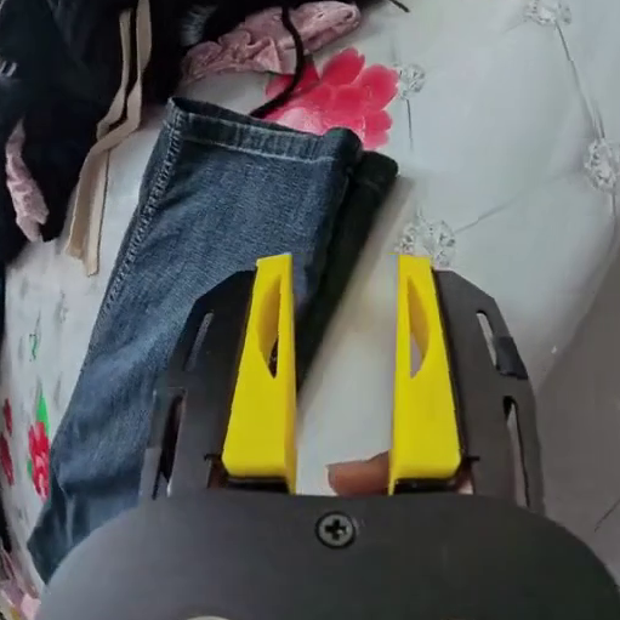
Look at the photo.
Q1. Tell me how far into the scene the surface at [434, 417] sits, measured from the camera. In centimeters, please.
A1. 6.9 cm.

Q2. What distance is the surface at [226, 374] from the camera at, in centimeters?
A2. 8.1 cm.

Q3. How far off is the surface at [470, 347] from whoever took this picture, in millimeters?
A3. 81 mm.

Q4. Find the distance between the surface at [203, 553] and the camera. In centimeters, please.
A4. 4.6 cm.

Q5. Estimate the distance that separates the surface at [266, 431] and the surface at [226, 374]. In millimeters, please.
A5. 18 mm.

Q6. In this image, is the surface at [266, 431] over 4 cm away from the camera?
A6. Yes.

